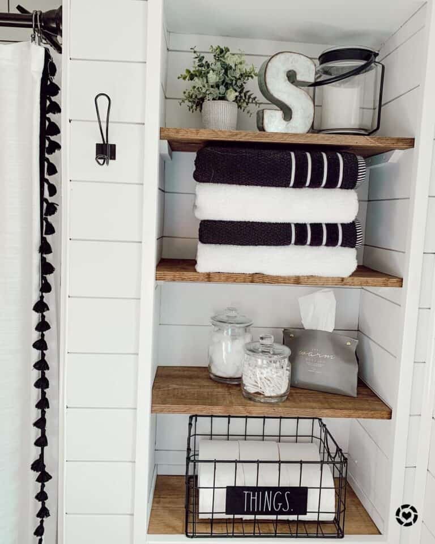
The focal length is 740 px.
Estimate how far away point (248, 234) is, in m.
1.529
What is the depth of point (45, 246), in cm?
153.2
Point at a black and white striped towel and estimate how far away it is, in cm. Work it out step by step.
Position in the image: (278, 168)
Edges: (195, 164), (365, 171)
Size in pixels = sqrt((365 - 195)**2 + (171 - 164)**2) = 170 px
Physical size ~ 35.2 cm
Depth = focal length * physical size / size in pixels = 740 * 35.2 / 170 = 153.2 cm
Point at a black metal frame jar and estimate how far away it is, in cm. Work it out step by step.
Position in the image: (349, 90)
Edges: (345, 132), (352, 46)
Size in pixels = sqrt((352 - 345)**2 + (132 - 46)**2) = 86 px
Physical size ~ 18.7 cm
Depth = focal length * physical size / size in pixels = 740 * 18.7 / 86 = 160.9 cm
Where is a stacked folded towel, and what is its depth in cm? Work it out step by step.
Position in the image: (277, 210)
Edges: (195, 205), (355, 217)
Size in pixels = sqrt((355 - 195)**2 + (217 - 205)**2) = 160 px
Physical size ~ 33.4 cm
Depth = focal length * physical size / size in pixels = 740 * 33.4 / 160 = 154.5 cm
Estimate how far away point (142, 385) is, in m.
1.521
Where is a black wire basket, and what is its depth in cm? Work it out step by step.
Position in the image: (235, 467)
Edges: (186, 475), (345, 487)
Size in pixels = sqrt((345 - 186)**2 + (487 - 475)**2) = 159 px
Physical size ~ 35.7 cm
Depth = focal length * physical size / size in pixels = 740 * 35.7 / 159 = 166.2 cm
